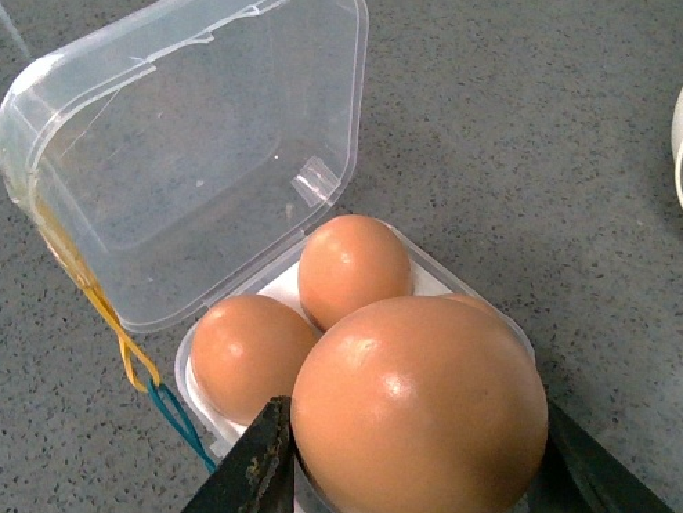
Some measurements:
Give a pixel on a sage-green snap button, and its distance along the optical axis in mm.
Sage-green snap button not found
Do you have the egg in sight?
Yes
